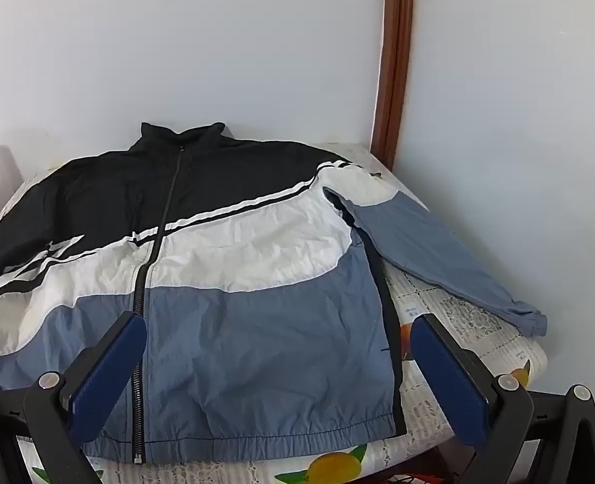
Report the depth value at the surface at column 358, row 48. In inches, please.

25.5

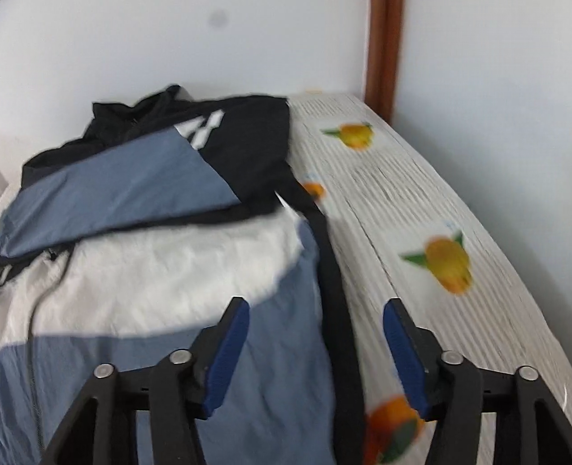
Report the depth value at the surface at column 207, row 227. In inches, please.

10.9

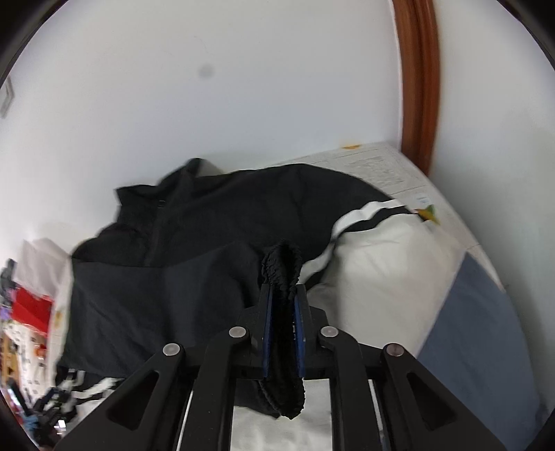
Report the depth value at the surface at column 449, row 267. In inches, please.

6.6

